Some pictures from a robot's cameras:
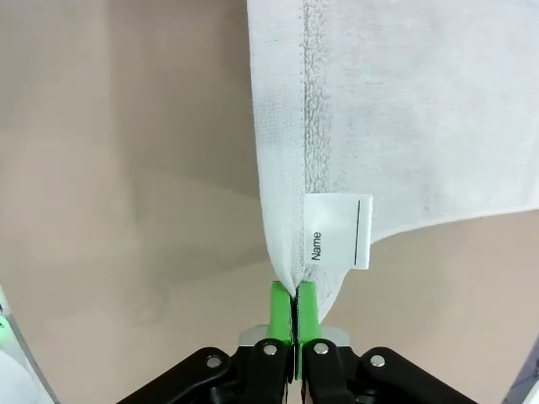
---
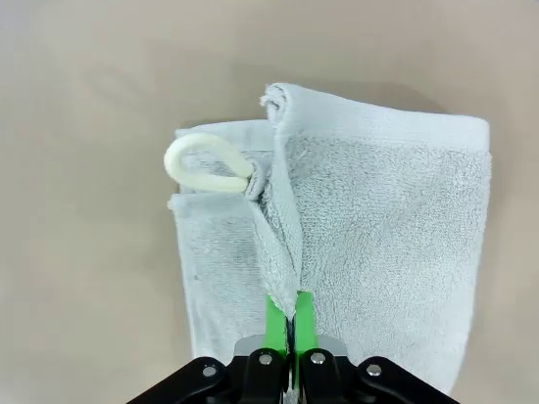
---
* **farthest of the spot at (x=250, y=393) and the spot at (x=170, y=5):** The spot at (x=170, y=5).
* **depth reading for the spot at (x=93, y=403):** 0.24 metres.
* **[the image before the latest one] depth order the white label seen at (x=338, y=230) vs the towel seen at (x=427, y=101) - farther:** The towel.
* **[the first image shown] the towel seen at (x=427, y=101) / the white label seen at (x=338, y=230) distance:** 0.12 metres.
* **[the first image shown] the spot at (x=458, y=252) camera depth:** 0.28 metres.
